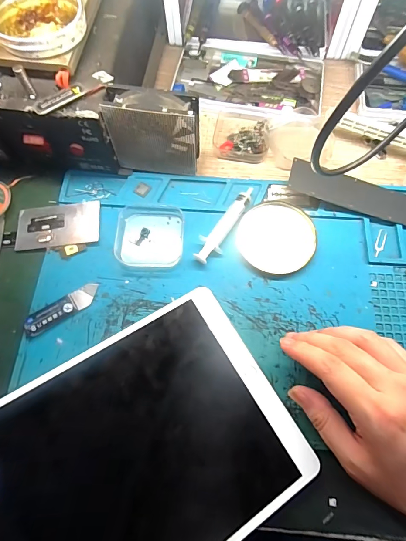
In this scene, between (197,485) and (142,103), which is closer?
(197,485)

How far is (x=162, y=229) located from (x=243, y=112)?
17.5cm

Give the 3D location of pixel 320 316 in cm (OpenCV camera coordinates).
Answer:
(10.8, 4.2, 30.2)

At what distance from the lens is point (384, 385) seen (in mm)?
220

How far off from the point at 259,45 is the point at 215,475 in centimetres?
47.1

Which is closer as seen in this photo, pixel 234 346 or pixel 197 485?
pixel 197 485

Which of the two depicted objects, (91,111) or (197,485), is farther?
(91,111)

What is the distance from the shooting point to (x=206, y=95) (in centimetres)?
40.1

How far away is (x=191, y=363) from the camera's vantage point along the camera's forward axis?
0.284 meters

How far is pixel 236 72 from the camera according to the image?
401mm

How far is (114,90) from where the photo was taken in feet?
0.962

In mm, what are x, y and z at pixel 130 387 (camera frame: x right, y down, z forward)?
(-56, 92, 274)

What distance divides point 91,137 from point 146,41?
0.591ft

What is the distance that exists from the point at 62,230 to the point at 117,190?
69 millimetres

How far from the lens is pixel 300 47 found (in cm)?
39.8

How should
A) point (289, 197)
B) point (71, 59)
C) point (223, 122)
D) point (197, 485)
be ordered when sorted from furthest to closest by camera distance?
point (223, 122) → point (289, 197) → point (71, 59) → point (197, 485)

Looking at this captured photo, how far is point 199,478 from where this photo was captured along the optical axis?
255 mm

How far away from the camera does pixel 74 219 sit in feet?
1.120

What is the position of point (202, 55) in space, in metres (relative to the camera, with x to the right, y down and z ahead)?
(0.000, -0.271, 0.414)

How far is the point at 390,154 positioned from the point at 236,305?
25.2cm

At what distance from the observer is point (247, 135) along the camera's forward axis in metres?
0.360

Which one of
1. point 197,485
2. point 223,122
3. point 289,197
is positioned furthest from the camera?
point 223,122

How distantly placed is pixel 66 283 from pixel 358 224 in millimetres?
289
